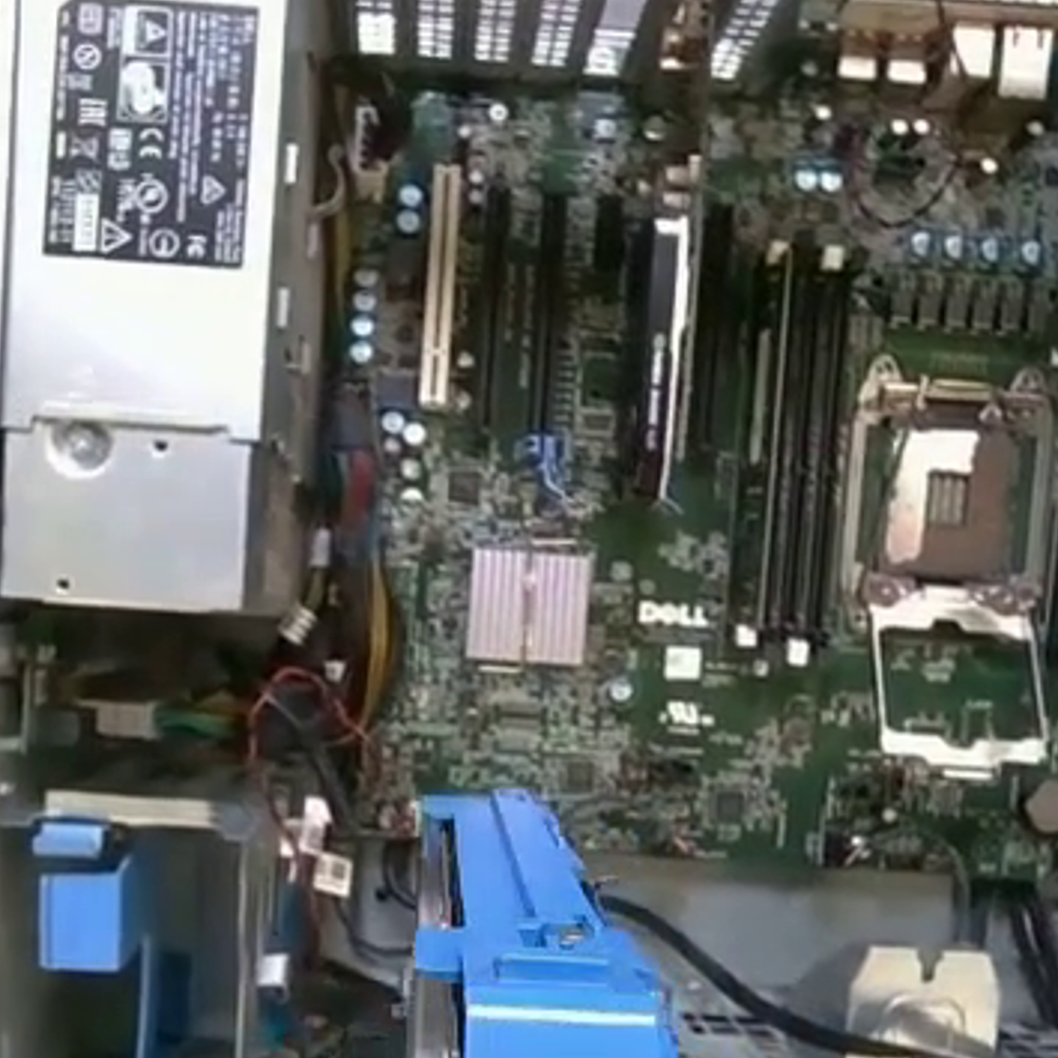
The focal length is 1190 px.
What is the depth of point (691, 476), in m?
0.445
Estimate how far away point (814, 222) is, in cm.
44.0
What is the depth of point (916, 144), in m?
0.436
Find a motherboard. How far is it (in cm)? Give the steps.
Location: (844, 626)
Edges: (739, 858), (786, 98)
Apparent span = √((786 - 739)² + (858 - 98)²) = 761 px
Physical span ≈ 28.6 cm
Depth = focal length × physical span / apparent span = 1190 × 28.6 / 761 = 44.7 cm
